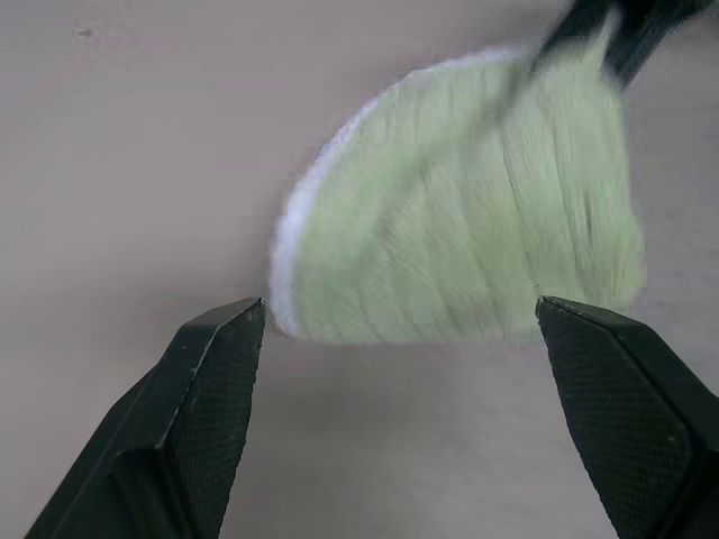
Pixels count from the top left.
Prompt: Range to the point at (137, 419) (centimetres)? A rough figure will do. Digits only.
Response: 6

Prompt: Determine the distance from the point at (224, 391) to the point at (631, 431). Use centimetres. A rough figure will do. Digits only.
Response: 7

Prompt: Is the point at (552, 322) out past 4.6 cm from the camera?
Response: Yes

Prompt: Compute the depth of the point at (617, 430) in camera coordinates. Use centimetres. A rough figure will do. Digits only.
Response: 7

